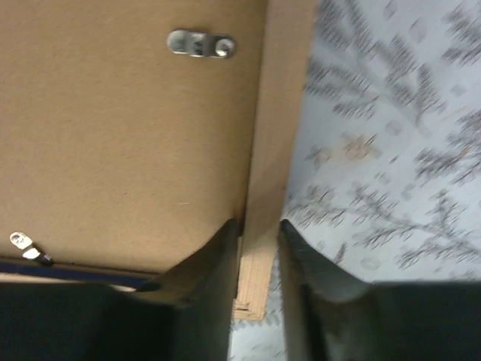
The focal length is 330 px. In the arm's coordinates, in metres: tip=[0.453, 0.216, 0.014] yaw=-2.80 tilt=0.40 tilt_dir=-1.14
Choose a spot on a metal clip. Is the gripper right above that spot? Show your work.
Metal clip: at (196, 44)
Going straight down, the gripper lands at: (256, 224)
Offset right in the picture: about -0.022 m
Offset up in the picture: about 0.076 m
Picture right, in the arm's axes = (cos(yaw), sin(yaw)) = (cos(-2.80), sin(-2.80)) = (-0.942, -0.335)
Picture up, in the arm's axes = (-sin(yaw), cos(yaw)) = (0.335, -0.942)
Move = offset right * picture right + offset up * picture up = -0.022 * (-0.942, -0.335) + 0.076 * (0.335, -0.942) = (0.046, -0.064) m
Goal = tip + move = (0.453, 0.216) + (0.046, -0.064) = (0.499, 0.152) m
Length of the move = sqrt(0.046^2 + (-0.064)^2) = 0.079 m
Lined up (within 0.02 m)? 0.079 >= 0.02, so no
